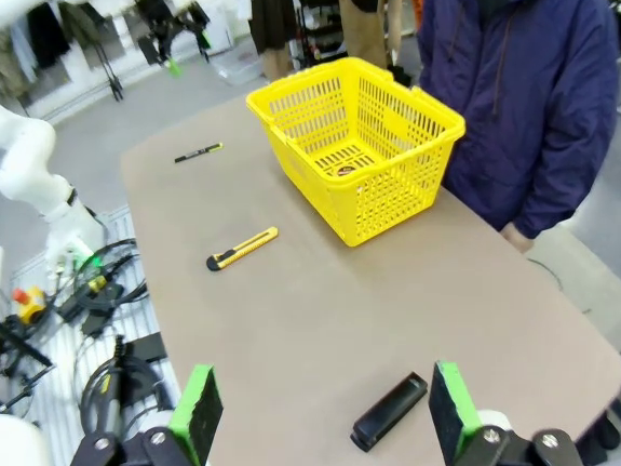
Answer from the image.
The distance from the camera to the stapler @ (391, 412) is 17.5 inches.
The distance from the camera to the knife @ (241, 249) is 27.9 inches.
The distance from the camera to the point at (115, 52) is 140.8 inches.
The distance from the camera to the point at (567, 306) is 20.9 inches.
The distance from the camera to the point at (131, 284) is 35.2 inches.
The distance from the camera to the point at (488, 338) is 20.7 inches.
